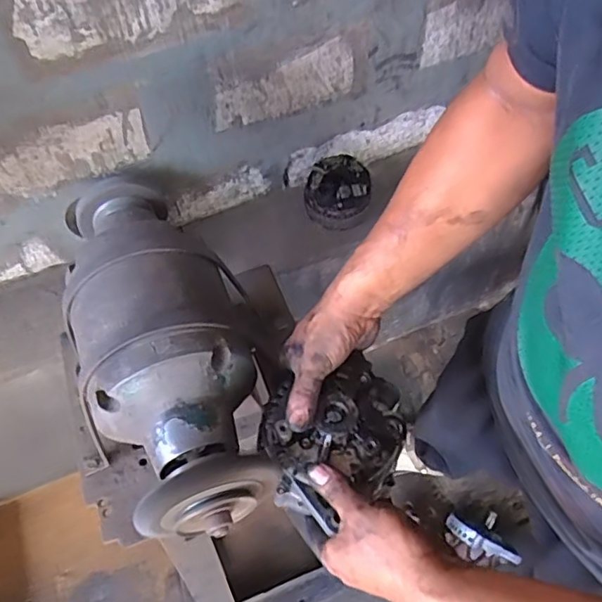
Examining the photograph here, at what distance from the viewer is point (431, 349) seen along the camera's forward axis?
60.94 inches

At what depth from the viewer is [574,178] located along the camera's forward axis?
0.974 ft

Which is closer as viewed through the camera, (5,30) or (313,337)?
(313,337)

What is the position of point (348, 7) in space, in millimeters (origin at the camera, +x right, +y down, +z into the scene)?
(80, -493, 941)

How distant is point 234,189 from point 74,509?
2.854 feet

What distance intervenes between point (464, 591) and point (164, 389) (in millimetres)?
281

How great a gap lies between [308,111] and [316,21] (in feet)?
0.566

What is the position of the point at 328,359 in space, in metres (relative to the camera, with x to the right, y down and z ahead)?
(0.026, 0.053, 0.517)

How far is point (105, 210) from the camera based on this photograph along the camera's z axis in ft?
2.139

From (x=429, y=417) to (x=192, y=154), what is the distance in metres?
0.631

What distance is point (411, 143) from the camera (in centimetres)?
125.0

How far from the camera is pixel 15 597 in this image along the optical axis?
1272 mm

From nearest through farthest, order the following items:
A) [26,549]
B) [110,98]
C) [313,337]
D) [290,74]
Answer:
[313,337] < [110,98] < [290,74] < [26,549]

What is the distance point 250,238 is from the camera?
1143 mm

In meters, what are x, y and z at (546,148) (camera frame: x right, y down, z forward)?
(0.203, -0.126, 0.464)

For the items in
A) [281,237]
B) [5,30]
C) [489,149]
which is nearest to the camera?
[489,149]

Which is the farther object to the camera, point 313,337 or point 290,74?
point 290,74

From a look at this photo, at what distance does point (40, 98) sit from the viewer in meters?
0.857

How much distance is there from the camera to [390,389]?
56.2cm

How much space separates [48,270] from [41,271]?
12 mm

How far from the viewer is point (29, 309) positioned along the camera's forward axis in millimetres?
1072

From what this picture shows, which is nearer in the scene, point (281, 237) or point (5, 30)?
point (5, 30)

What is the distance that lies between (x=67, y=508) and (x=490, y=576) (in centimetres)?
123.2
